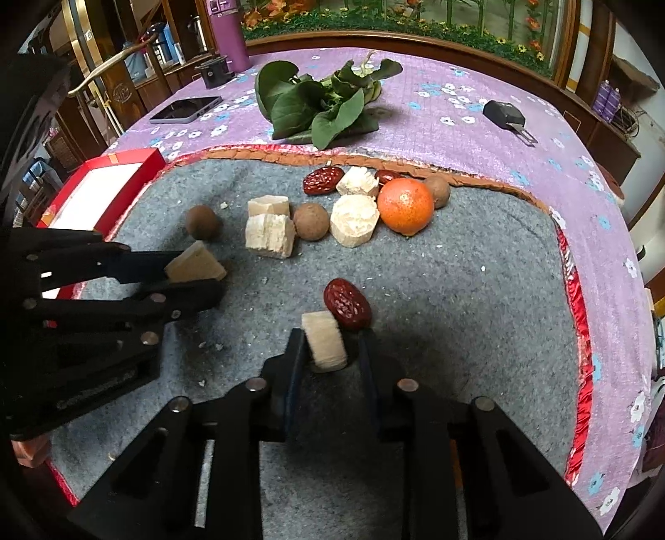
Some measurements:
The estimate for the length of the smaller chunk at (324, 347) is 0.029 m.
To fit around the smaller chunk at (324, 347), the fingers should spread 0.015 m.
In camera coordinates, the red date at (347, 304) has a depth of 0.121 m.
